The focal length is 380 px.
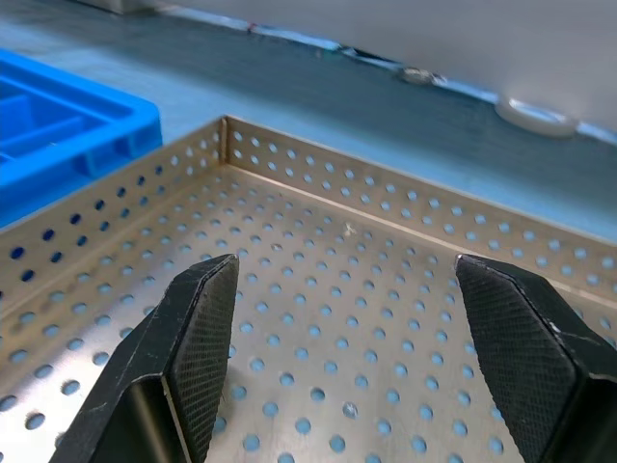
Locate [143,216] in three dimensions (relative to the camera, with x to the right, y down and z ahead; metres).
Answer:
(-0.096, -0.010, 0.226)

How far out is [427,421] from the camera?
157mm

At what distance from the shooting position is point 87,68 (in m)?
0.407

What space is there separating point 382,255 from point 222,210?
0.344 ft

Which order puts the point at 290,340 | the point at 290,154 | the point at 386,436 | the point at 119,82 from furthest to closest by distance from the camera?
the point at 119,82 > the point at 290,154 > the point at 290,340 > the point at 386,436

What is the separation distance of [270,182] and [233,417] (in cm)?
16.8

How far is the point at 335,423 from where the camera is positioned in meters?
0.150

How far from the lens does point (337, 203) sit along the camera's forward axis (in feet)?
0.877

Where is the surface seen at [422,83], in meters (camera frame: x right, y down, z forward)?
(0.165, -0.210, 0.530)

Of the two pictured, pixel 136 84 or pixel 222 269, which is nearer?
pixel 222 269

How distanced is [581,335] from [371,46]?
0.568 meters

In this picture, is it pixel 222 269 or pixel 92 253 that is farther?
pixel 92 253

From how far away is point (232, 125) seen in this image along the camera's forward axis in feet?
0.891

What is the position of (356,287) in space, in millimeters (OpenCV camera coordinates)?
(28, 30, 209)

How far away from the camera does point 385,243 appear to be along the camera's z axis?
0.242 metres

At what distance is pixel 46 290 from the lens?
0.583 ft

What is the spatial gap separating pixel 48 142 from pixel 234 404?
189 mm

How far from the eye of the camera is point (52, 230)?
17.6cm

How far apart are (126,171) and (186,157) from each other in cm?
5.1

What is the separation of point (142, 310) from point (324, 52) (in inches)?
20.94

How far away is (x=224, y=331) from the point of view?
0.088 meters

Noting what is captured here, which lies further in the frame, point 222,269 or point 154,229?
point 154,229

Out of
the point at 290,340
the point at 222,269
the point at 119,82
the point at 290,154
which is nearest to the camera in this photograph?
the point at 222,269
